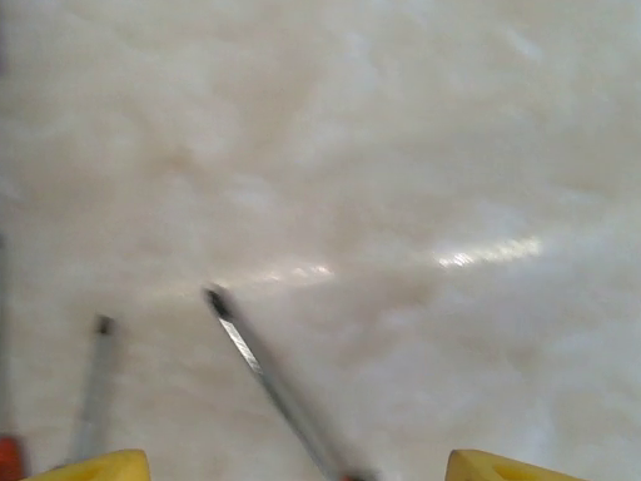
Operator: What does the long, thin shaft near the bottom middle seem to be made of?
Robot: It seems to be made of metal.
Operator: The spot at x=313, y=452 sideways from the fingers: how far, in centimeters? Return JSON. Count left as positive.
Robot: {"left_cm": -0.8}
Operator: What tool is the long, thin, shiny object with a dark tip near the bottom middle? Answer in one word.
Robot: Screwdriver
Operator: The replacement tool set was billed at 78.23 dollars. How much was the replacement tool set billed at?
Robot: It was billed at 78.23 dollars.
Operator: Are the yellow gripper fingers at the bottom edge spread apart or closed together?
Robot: They are spread apart.
